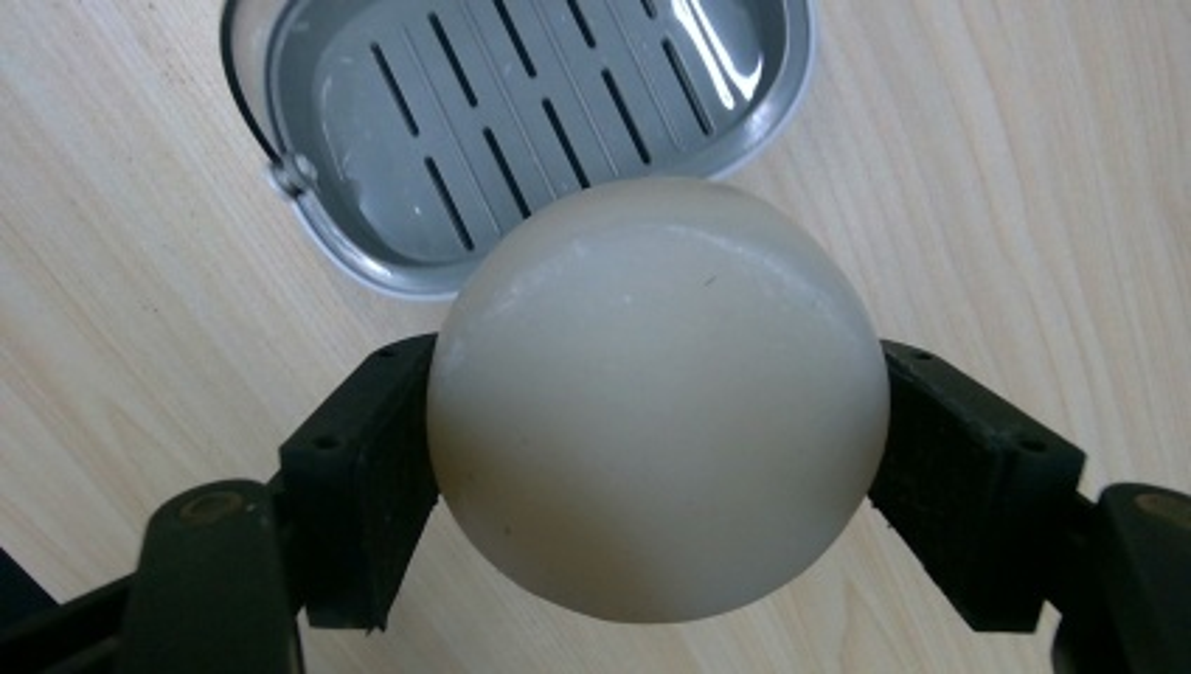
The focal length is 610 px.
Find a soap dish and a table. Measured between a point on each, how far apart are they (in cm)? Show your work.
Soap dish: pixel (521, 96), depth ≈ 17.5 cm
Table: pixel (127, 307), depth ≈ 19.2 cm
Gap in the image plane ≈ 14.0 cm
Depth gap = 19.2 − 17.5 = 1.7 cm
Distance = √(gap in the image plane² + depth gap²) = √(14.0² + 1.7²) = 14.1 cm
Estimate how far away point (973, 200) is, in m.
0.204
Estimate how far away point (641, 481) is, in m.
0.080
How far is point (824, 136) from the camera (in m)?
0.194
